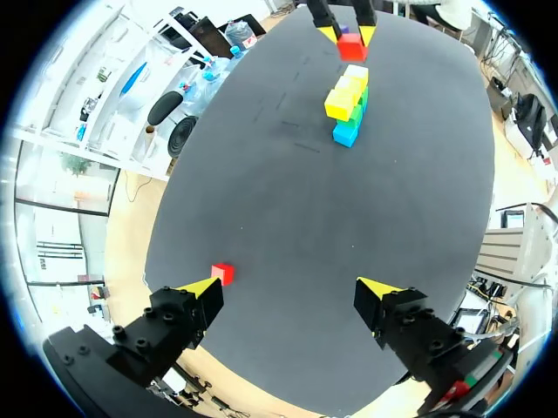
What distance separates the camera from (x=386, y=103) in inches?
10.14

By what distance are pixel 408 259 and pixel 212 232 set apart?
0.35 metres

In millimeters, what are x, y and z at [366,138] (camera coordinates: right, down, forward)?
(130, -123, 265)

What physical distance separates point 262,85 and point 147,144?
1.37 metres

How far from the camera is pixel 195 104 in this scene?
1.03 meters

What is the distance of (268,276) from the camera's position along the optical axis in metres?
0.29

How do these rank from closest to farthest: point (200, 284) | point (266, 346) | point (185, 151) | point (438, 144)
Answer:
point (200, 284)
point (438, 144)
point (266, 346)
point (185, 151)

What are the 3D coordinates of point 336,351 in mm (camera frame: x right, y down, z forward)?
(85, 238, 241)

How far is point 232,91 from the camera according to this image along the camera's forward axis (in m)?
0.37

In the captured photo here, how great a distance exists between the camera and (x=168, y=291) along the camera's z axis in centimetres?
6.9

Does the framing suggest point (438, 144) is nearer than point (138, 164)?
Yes

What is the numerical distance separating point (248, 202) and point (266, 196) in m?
0.04

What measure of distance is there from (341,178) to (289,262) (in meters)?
0.15

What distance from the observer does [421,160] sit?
0.764ft

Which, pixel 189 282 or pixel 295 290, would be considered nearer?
pixel 295 290

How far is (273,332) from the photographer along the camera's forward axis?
0.28 m

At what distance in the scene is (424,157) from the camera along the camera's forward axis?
0.759ft

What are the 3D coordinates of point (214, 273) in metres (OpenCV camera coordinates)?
(-0.127, 0.105, 0.291)

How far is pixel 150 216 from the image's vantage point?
1.52 meters

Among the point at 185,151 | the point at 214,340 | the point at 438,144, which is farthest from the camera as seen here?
the point at 185,151

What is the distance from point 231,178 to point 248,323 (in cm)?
27.9

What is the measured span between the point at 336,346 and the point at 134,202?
2.46 meters

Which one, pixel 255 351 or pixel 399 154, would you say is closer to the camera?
pixel 399 154
